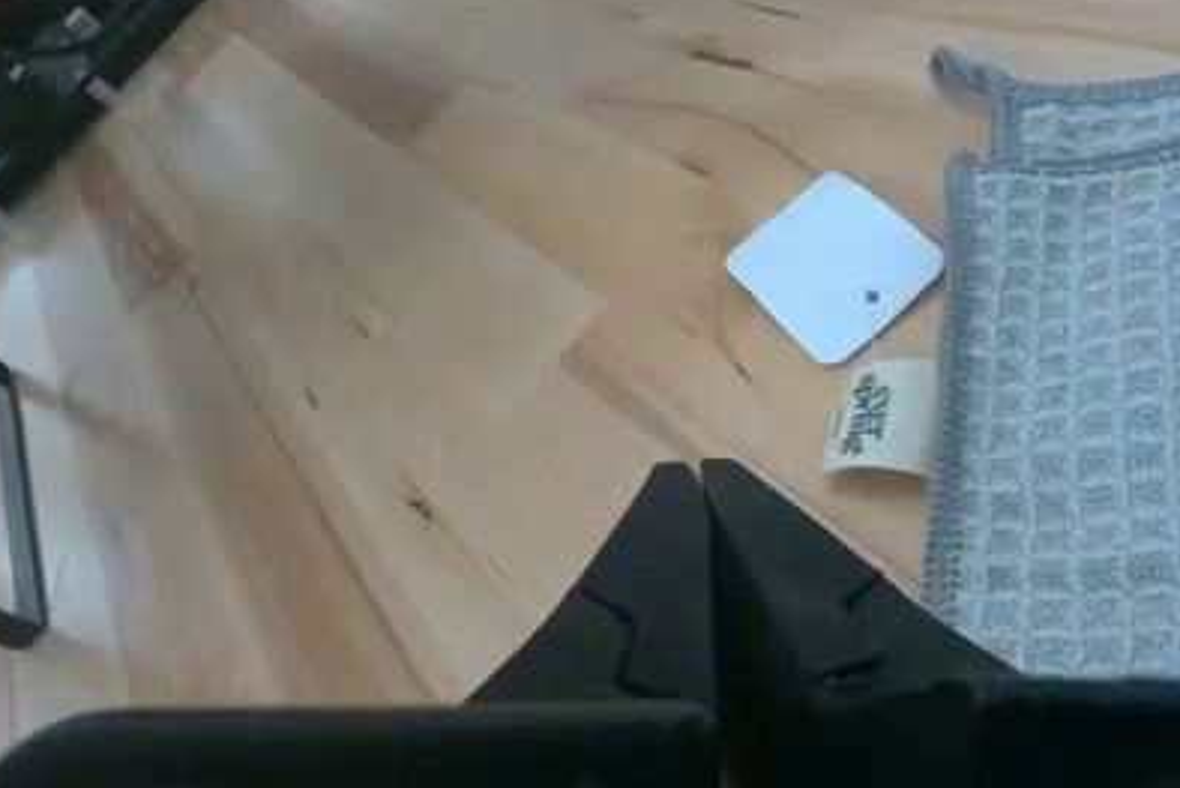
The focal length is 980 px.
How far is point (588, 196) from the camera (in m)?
0.29
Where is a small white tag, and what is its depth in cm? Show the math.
Position in the image: (887, 405)
Opposite edges: (838, 415), (934, 418)
Size in the image = √((934 - 838)² + (418 - 415)²) = 96 px
Real size ≈ 1.8 cm
Distance = focal length × real size / size in the image = 980 × 1.8 / 96 = 18.4 cm
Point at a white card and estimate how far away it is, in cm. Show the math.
Position in the image: (834, 265)
Opposite edges: (777, 322), (889, 209)
Size in the image = √((889 - 777)² + (322 - 209)²) = 159 px
Real size ≈ 3.6 cm
Distance = focal length × real size / size in the image = 980 × 3.6 / 159 = 22.2 cm
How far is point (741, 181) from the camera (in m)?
0.26
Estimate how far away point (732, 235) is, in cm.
24.8
